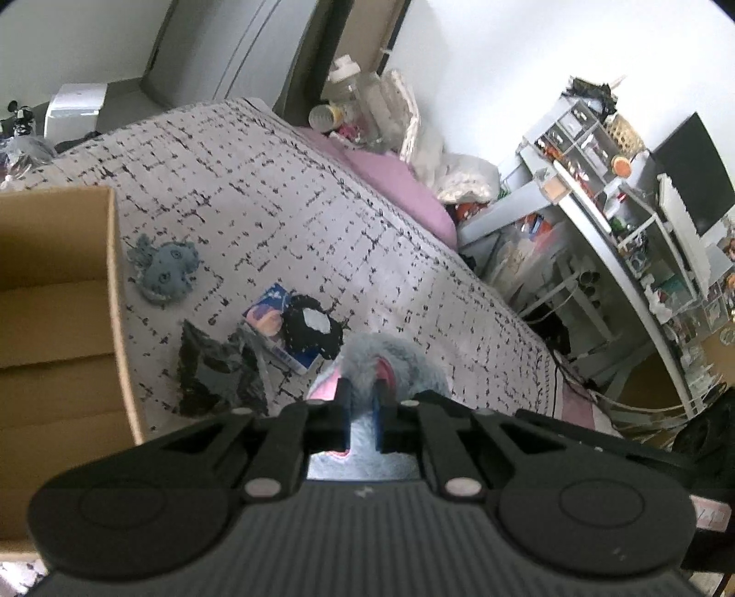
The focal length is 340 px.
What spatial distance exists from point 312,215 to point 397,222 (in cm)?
15.2

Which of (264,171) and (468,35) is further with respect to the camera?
(468,35)

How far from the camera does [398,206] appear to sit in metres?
0.59

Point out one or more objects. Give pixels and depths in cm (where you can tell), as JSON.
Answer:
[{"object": "pink pillow", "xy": [395, 183], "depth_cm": 60.0}, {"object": "cluttered grey desk", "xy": [611, 220]}, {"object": "dark grey cloth", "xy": [216, 372], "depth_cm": 21.8}, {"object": "fluffy grey-blue plush toy", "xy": [400, 363], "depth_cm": 16.6}, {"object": "flat blue package", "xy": [267, 317], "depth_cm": 27.8}, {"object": "small blue-grey plush", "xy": [166, 271], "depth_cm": 24.8}]

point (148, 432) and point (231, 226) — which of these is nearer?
point (148, 432)

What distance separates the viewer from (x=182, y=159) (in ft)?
1.10

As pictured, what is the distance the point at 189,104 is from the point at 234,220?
1.15m

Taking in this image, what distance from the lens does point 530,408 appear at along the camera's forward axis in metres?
0.45

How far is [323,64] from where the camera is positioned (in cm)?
55.8

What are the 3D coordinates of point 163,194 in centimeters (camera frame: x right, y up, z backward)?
(-21.1, 11.9, -30.3)

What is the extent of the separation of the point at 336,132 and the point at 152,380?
642 mm

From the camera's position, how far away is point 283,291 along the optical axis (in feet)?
1.00

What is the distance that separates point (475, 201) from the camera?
690 mm

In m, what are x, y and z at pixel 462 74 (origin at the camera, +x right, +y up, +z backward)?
(0.277, 0.649, -0.767)

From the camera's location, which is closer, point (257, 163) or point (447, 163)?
point (257, 163)

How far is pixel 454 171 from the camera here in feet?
2.27

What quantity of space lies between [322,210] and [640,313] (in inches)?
25.01

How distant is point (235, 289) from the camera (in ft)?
0.99
